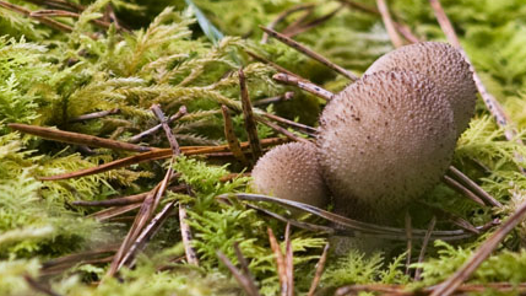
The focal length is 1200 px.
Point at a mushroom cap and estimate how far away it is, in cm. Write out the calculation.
Position in the image: (385, 141)
Endpoints: (340, 209), (429, 80)
Size in the image = √((429 − 340)² + (209 − 80)²) = 157 px
True size ≈ 2.1 cm
Distance = focal length × true size ÷ size in the image = 1200 × 2.1 ÷ 157 = 16.1 cm
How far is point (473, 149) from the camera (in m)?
0.179
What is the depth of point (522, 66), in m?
0.207
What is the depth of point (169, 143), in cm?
17.4
